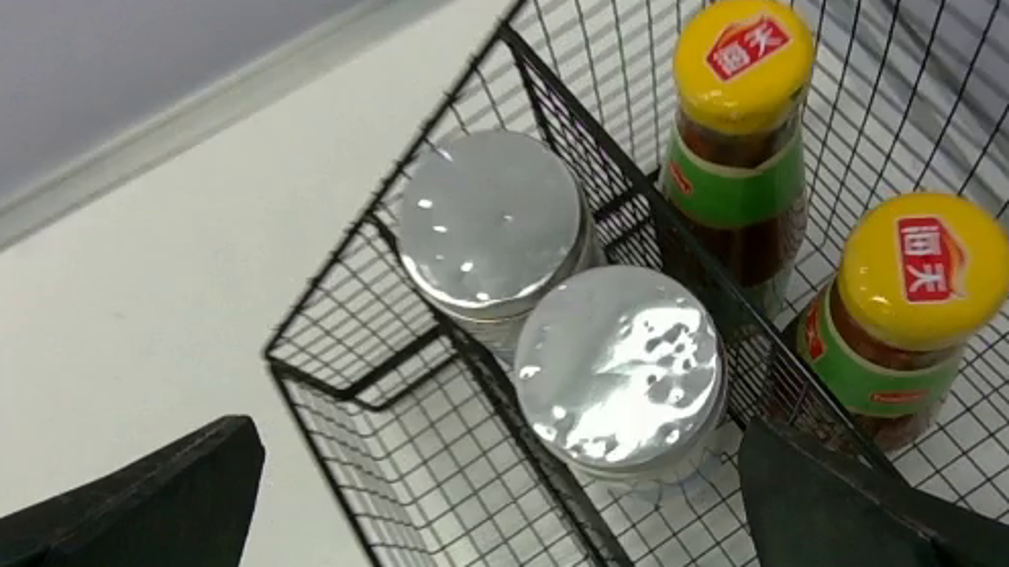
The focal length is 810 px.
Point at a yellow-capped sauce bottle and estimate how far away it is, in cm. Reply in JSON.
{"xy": [742, 58], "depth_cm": 18.8}
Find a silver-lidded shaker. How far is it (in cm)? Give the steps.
Pixel: (494, 227)
Edge pixels: (428, 300), (554, 156)
Span in the image = √((554 − 428)² + (300 − 156)²) = 191 px
Actual span ≈ 5.6 cm
Depth = focal length × actual span / span in the image = 810 × 5.6 / 191 = 23.7 cm
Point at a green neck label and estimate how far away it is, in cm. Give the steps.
Pixel: (871, 390)
Edge pixels: (797, 325), (939, 403)
Span in the image = √((939 − 797)² + (403 − 325)²) = 162 px
Actual span ≈ 4.1 cm
Depth = focal length × actual span / span in the image = 810 × 4.1 / 162 = 20.5 cm
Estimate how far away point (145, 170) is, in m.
0.53
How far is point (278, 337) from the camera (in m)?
0.32
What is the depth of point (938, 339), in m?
0.16
